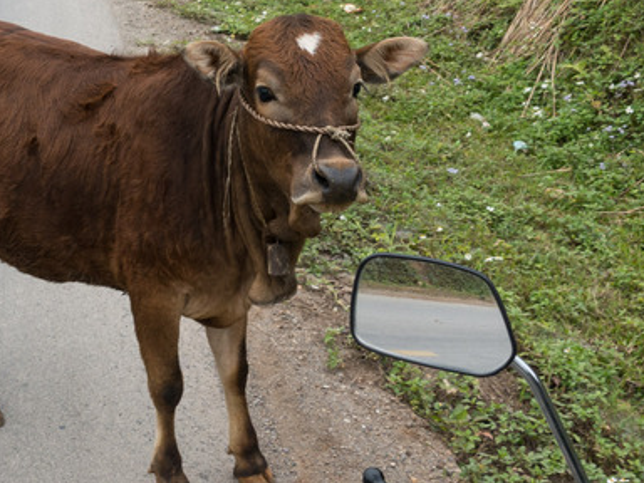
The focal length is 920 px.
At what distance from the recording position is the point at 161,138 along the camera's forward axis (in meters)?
3.21

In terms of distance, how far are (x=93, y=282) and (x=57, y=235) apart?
0.84ft

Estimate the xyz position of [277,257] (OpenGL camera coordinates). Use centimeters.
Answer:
(-15, -5, -307)

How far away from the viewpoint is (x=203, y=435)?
3.88 meters

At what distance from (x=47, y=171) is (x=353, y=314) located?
1.55 meters

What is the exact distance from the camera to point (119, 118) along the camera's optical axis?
328 centimetres

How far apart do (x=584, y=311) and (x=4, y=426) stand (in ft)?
9.35

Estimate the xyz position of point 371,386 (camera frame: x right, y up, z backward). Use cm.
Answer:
(22, -65, -426)

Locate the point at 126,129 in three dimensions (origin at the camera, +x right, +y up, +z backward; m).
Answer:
(-0.70, 0.40, -3.25)

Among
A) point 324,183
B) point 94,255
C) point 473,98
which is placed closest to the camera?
point 324,183

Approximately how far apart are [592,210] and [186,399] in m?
2.93

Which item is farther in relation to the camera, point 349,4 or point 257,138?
point 349,4

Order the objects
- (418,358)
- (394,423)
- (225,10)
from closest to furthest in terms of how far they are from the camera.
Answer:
(418,358)
(394,423)
(225,10)

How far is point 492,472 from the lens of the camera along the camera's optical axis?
3.73 metres

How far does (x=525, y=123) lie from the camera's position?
6856 millimetres

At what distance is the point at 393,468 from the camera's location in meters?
3.74

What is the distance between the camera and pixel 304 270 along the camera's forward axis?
5.13 meters

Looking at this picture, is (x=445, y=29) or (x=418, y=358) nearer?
(x=418, y=358)

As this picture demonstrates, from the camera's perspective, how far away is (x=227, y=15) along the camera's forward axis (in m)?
9.17

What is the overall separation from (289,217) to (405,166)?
3.45m

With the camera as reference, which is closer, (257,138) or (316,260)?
(257,138)

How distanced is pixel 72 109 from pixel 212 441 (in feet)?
4.86

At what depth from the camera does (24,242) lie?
3.47 m
